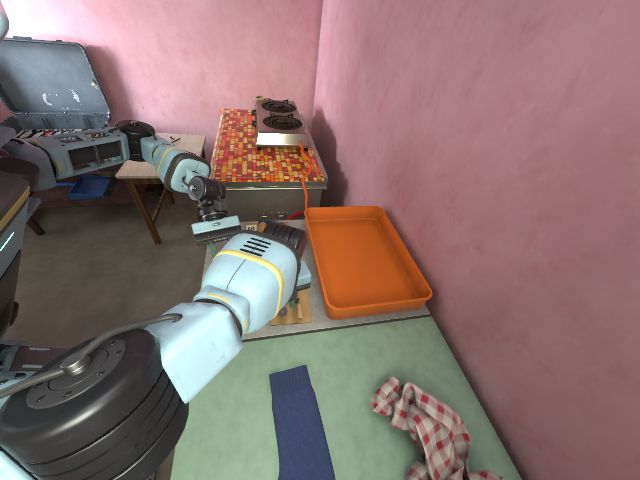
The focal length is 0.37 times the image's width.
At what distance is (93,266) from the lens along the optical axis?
160.0cm

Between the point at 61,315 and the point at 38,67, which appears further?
the point at 38,67

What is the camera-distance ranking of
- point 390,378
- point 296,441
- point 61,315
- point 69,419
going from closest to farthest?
point 69,419 → point 296,441 → point 390,378 → point 61,315

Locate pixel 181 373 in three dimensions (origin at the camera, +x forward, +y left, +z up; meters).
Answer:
(0.223, 0.122, -0.118)

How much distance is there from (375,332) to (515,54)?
616mm

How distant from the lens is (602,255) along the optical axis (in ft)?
1.112

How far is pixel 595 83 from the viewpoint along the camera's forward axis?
13.23 inches

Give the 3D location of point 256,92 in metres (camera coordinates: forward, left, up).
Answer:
(1.843, 0.462, 1.074)

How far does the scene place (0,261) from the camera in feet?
1.332

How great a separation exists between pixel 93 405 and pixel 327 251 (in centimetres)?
66.8

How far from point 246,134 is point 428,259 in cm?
130.9

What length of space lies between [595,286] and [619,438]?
198 millimetres

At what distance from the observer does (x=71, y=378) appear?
7.17 inches

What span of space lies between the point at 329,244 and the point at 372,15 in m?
0.872

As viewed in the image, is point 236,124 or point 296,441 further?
point 236,124

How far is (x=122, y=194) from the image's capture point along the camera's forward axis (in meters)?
1.798

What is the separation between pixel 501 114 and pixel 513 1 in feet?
0.593

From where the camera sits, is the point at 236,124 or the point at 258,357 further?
the point at 236,124

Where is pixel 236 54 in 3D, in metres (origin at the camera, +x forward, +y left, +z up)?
(1.669, 0.550, 1.222)

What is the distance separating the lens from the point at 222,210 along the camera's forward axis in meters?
0.585

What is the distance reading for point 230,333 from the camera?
0.853 feet

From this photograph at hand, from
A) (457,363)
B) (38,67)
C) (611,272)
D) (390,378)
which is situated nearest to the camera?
(611,272)

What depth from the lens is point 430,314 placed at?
0.705 meters
